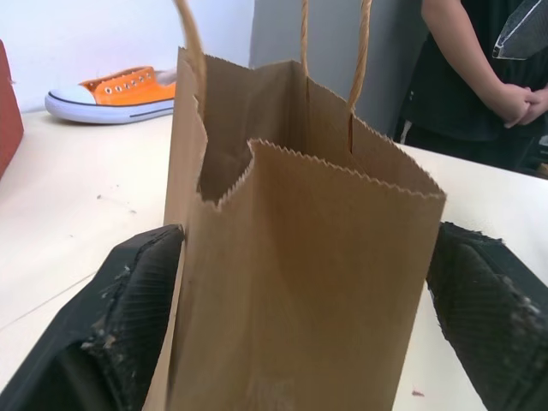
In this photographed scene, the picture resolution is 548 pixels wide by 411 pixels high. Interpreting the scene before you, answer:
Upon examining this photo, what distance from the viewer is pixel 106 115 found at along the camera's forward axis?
0.489 m

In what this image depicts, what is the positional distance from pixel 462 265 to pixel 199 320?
0.061m

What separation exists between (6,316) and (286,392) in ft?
0.655

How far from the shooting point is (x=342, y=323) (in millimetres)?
82

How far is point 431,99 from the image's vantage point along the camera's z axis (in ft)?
2.834

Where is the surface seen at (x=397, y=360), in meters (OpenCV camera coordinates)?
(0.032, 0.040, 0.088)

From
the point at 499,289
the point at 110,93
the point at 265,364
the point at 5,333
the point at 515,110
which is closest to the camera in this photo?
the point at 499,289

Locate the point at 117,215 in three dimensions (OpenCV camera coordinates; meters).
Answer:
(-0.142, 0.007, 0.305)

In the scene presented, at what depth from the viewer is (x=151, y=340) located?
0.071 meters

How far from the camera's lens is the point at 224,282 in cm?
7.8

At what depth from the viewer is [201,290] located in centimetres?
7.7

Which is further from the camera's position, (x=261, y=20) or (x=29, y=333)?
(x=261, y=20)

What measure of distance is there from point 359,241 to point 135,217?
10.79 inches

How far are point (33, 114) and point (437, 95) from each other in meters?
0.865

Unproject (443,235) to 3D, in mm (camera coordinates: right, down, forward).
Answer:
(40, 7, 80)

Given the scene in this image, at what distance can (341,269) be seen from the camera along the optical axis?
76mm

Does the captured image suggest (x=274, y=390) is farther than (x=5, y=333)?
No

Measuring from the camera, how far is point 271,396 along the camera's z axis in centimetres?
9.4

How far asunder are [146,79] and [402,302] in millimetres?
584

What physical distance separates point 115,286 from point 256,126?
0.521 feet

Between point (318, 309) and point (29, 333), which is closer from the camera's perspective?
point (318, 309)

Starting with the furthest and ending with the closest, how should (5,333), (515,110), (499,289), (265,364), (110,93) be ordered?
(515,110)
(110,93)
(5,333)
(265,364)
(499,289)

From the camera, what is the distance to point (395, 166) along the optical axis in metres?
0.091
